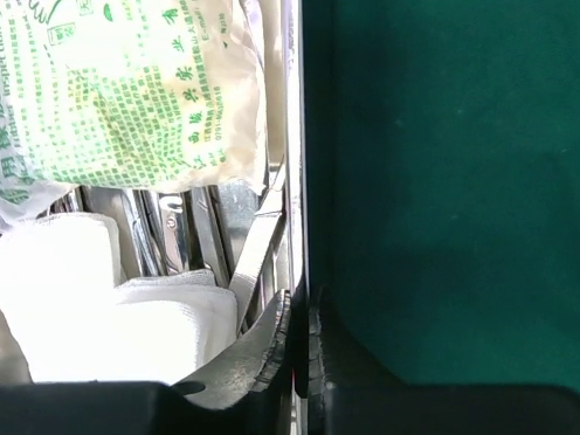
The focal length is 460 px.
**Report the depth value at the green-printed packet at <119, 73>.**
13.5 centimetres

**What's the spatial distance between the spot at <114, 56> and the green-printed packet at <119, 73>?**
0.4 centimetres

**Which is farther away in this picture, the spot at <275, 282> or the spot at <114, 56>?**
the spot at <275, 282>

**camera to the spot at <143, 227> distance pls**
16.9 centimetres

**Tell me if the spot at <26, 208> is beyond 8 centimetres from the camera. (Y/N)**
Y

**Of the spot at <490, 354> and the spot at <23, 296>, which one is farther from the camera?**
the spot at <23, 296>

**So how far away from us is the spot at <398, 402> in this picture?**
3.2 centimetres

